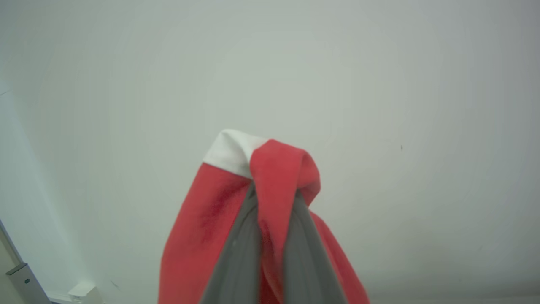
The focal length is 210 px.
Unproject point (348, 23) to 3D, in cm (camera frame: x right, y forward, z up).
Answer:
(14.0, 35.4, 24.9)

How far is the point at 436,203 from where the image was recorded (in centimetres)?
40.3

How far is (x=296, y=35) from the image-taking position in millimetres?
373

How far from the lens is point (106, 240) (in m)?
0.580

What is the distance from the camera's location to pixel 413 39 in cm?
34.2

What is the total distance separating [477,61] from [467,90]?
0.051 metres

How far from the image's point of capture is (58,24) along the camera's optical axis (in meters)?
0.451

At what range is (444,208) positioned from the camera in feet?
1.321

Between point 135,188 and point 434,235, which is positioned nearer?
point 434,235

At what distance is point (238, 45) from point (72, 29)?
0.423 meters

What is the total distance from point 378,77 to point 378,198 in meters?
0.239

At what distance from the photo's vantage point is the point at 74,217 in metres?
0.582

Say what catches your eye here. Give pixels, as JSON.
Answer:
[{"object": "red jersey", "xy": [202, 223]}]

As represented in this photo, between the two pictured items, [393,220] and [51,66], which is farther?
[51,66]

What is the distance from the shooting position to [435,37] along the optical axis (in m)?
0.336

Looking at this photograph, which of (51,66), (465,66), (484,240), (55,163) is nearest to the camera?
(465,66)

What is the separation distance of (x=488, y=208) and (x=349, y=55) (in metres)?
0.416

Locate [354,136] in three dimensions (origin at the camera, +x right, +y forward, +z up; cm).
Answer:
(16.5, 39.9, 5.1)
